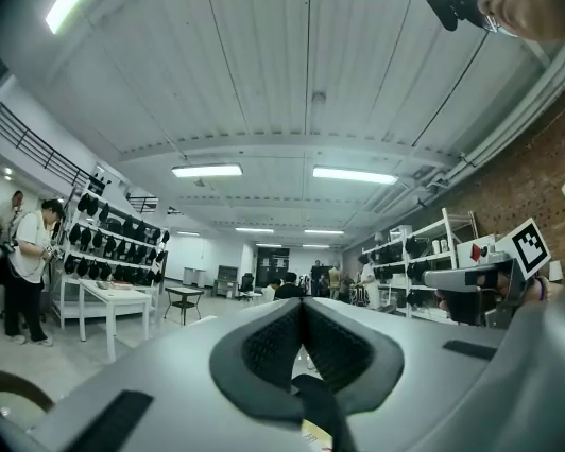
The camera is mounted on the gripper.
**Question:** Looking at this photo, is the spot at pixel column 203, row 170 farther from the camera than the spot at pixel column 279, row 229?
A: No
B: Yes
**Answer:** A

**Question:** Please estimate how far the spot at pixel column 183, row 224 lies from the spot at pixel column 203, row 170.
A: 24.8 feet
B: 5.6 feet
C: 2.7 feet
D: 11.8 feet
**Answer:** D

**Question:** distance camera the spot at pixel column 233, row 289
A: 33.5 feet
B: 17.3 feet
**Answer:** B

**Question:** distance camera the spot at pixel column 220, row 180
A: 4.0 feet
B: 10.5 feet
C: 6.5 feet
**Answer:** B

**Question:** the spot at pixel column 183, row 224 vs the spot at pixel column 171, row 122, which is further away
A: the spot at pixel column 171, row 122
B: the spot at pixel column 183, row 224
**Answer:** B

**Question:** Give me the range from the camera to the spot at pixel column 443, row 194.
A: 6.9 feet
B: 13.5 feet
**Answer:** A

